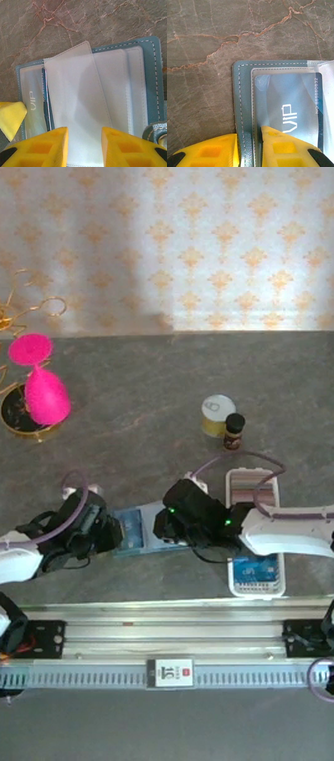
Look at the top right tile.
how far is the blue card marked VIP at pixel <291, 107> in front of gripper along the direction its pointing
About 1.4 cm along the axis.
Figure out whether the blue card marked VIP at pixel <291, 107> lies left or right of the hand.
Right.
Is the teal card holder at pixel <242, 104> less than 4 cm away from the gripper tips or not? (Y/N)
Y.
